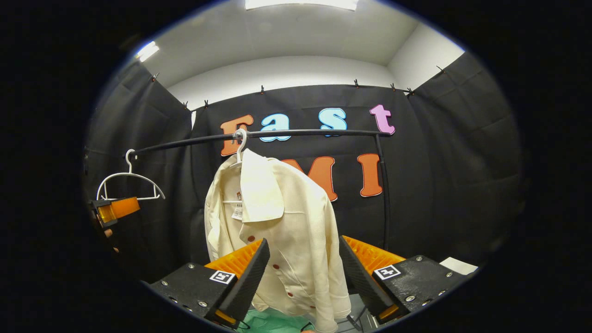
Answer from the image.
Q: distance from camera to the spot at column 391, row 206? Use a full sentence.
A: Seen from the camera, the spot at column 391, row 206 lies at a depth of 87.4 centimeters.
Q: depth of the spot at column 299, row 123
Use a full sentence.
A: The camera is separated from the spot at column 299, row 123 by 105.3 centimeters.
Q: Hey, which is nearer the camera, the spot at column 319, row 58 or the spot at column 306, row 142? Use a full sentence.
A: Measured from the camera, the closer of the spot at column 319, row 58 and the spot at column 306, row 142 is the spot at column 306, row 142.
